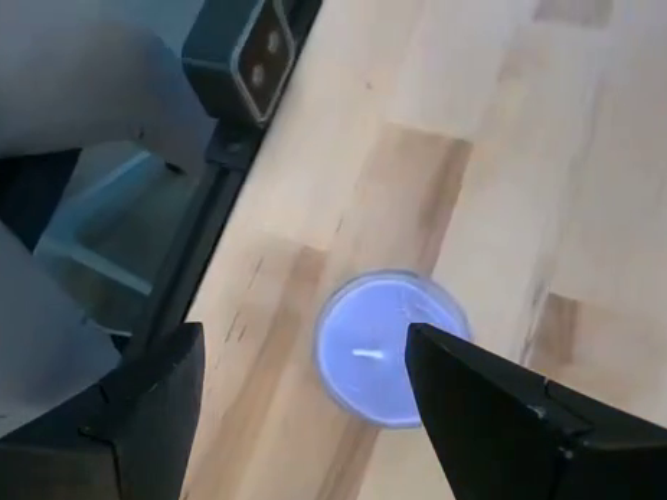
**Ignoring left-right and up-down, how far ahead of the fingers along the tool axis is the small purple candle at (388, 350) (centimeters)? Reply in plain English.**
In the gripper's forward direction, the gap from the tips to the small purple candle at (388, 350) measures 4.2cm.

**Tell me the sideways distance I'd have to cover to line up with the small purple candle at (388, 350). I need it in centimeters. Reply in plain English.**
I need to move sideways to line up with the small purple candle at (388, 350), and the move is 3.0cm right.

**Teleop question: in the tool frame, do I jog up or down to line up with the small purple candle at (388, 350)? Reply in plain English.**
For pointing at the small purple candle at (388, 350), the required vertical shift in the gripper's frame is down.

